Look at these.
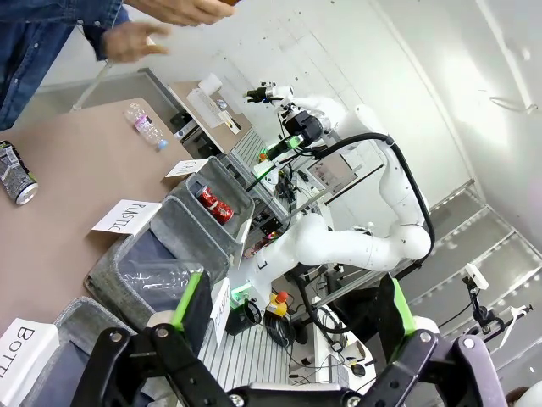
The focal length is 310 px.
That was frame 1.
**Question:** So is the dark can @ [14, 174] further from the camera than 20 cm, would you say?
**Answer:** Yes.

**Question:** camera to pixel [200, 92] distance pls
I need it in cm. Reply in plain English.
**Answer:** As far as I can tell, pixel [200, 92] is 193 cm from the camera.

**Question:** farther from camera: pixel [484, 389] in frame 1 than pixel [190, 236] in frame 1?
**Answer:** No.

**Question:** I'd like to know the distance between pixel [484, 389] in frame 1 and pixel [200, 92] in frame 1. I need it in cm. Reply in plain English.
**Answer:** The distance from pixel [484, 389] in frame 1 to pixel [200, 92] in frame 1 is 211 cm.

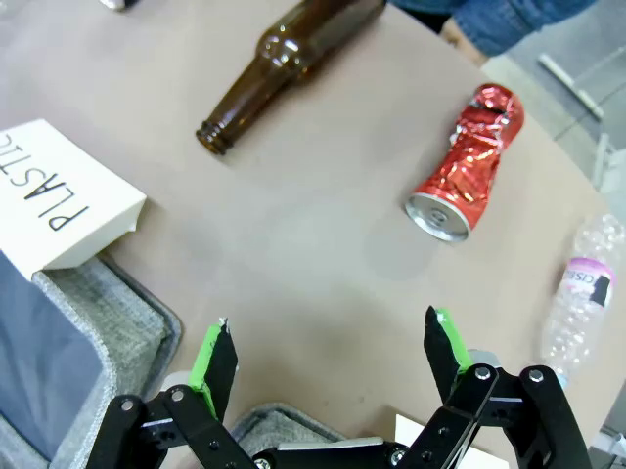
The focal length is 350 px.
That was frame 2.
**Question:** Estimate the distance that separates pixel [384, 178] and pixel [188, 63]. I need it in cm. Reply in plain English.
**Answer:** Going straight from pixel [384, 178] to pixel [188, 63] covers 19 cm.

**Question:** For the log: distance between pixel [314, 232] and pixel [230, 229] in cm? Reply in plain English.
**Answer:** The actual distance between pixel [314, 232] and pixel [230, 229] is close to 6 cm.

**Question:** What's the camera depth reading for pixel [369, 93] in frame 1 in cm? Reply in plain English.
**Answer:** The distance from the camera to pixel [369, 93] in frame 1 comes out to 337 cm.

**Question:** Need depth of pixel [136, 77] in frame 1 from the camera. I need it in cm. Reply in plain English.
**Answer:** Pixel [136, 77] in frame 1 is at a depth of 305 cm.

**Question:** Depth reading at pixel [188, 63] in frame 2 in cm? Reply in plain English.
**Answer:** The photo places pixel [188, 63] in frame 2 at a depth of 26 cm.

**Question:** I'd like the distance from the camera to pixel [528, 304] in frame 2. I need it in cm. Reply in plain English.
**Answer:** The distance from the camera to pixel [528, 304] in frame 2 comes out to 27 cm.

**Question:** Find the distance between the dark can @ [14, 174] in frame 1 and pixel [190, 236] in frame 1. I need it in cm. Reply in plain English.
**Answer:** The distance of the dark can @ [14, 174] in frame 1 from pixel [190, 236] in frame 1 is about 42 cm.

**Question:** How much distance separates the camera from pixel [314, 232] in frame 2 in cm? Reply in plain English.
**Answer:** The photo places pixel [314, 232] in frame 2 at a depth of 26 cm.

